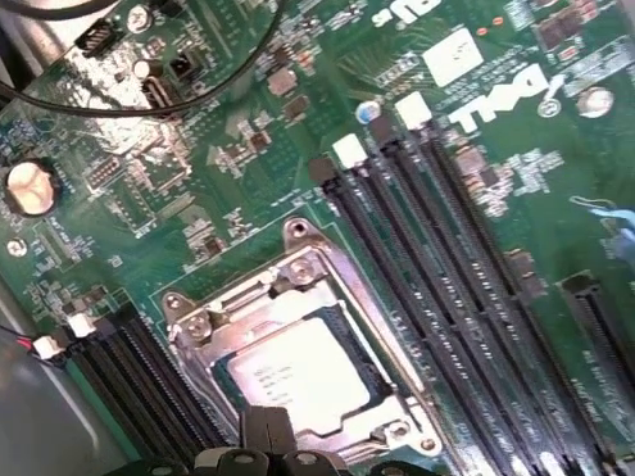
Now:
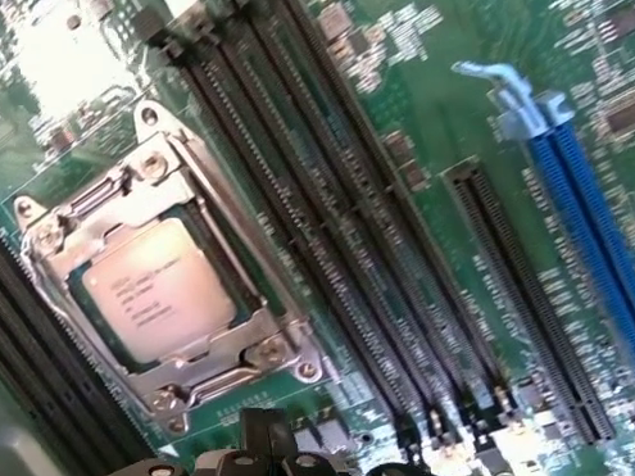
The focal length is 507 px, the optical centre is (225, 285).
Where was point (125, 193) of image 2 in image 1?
[272, 295]
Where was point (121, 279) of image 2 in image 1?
[264, 367]
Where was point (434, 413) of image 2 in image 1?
out of view
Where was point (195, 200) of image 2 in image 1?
[339, 304]
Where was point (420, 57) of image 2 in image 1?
[542, 190]
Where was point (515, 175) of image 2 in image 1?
[623, 286]
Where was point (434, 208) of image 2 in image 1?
[550, 311]
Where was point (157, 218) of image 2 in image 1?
[302, 318]
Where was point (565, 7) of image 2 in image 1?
out of view
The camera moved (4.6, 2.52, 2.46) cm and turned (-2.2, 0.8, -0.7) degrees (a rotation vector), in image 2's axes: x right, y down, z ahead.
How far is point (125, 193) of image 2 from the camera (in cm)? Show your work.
In image 1: (272, 295)
Lens distortion: small
Corrected for the turn = (272, 295) rotated by (2.2, -0.8, 0.7) degrees = (265, 276)
Parallax in x = 265 - 125 = 140 px
Pixels from centre = 265 - 225 = 40 px
Depth = (focal length · move right - pixels from centre · move ahead) / parallax = (507 · 4.6 - 40 · 2.46) / 140 = (2332.2 - 98.4) / 140 = 2233.8 / 140 = 16.0 cm
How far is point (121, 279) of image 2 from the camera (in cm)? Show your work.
In image 1: (264, 367)
Lens distortion: small
Corrected for the turn = (264, 367) rotated by (2.2, -0.8, 0.7) degrees = (256, 347)
Parallax in x = 256 - 121 = 135 px
Pixels from centre = 256 - 225 = 31 px
Depth = (focal length · move right - pixels from centre · move ahead) / parallax = (507 · 4.6 - 31 · 2.46) / 135 = (2332.2 - 76.26) / 135 = 2255.94 / 135 = 16.7 cm
